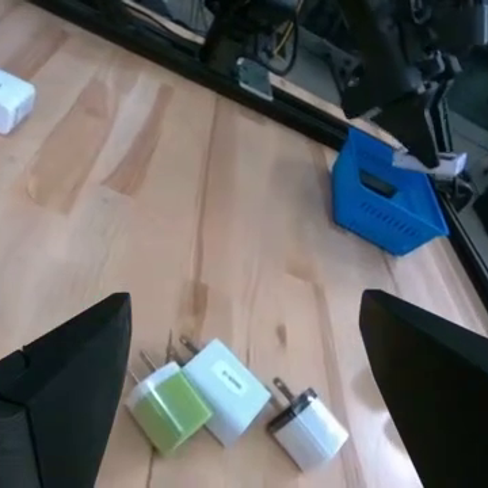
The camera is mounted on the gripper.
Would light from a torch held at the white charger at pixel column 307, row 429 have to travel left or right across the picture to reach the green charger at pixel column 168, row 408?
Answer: Left
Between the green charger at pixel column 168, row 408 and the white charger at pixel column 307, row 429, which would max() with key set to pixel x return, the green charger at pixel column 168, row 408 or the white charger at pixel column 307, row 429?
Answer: The white charger
